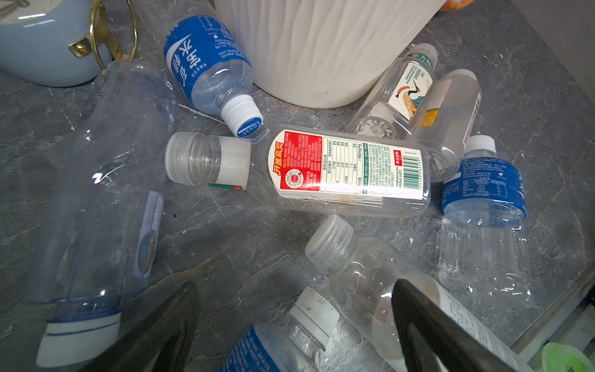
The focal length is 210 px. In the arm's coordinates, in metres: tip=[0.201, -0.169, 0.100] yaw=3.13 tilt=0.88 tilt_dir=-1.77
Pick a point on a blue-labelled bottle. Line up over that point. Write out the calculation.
Blue-labelled bottle: pixel (257, 351)
Where the gripper would land: (272, 284)
Offset right in the picture ≈ -0.013 m
Offset up in the picture ≈ -0.030 m
Picture right, in the arm's axes = (cos(yaw), sin(yaw)) = (cos(3.13), sin(3.13)) = (-1.000, 0.012)
Picture up, in the arm's axes = (-sin(yaw), cos(yaw)) = (-0.012, -1.000)
Move = offset right × picture right + offset up × picture up = -0.013 × (-1.000, 0.012) + (-0.030) × (-0.012, -1.000) = (0.013, 0.030) m
Goal = tip + move = (0.201, -0.169) + (0.013, 0.030) = (0.214, -0.139) m
Length of the move = √(0.013² + 0.030²) = 0.033 m
Lined up to begin with (within 0.02 m)? 0.033 ≥ 0.02, so no
